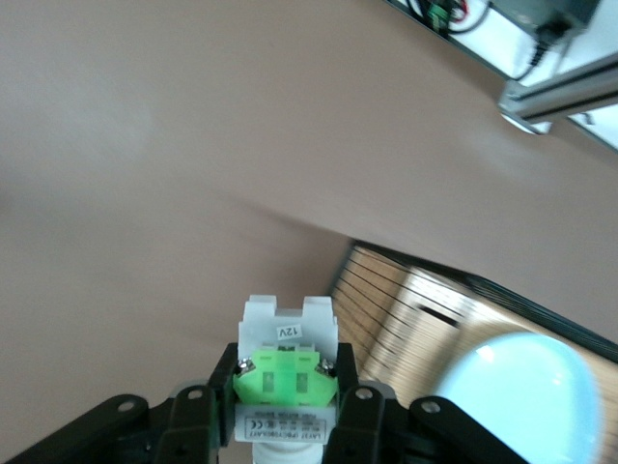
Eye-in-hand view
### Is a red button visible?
no

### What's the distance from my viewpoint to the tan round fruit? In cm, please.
There isn't a tan round fruit in this view.

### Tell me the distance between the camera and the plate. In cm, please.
35.7 cm

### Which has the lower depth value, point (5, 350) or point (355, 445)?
point (355, 445)

